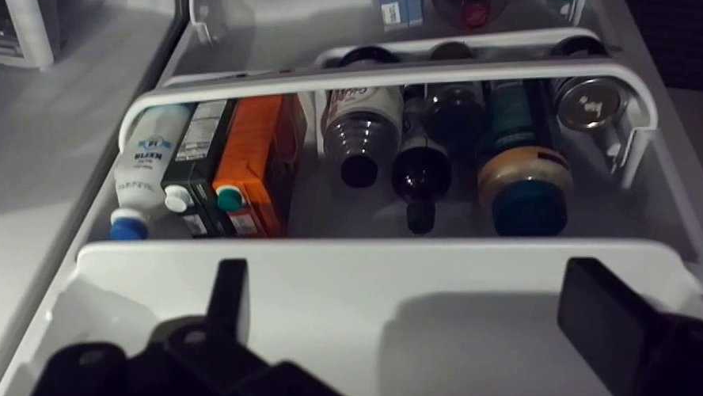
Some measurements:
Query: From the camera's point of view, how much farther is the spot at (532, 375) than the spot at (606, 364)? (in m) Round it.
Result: 0.42 meters
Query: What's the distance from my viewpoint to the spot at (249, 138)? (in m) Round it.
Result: 0.65 meters
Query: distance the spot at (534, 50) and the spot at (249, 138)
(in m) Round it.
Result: 0.36 meters
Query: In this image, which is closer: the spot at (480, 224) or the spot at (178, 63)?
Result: the spot at (480, 224)
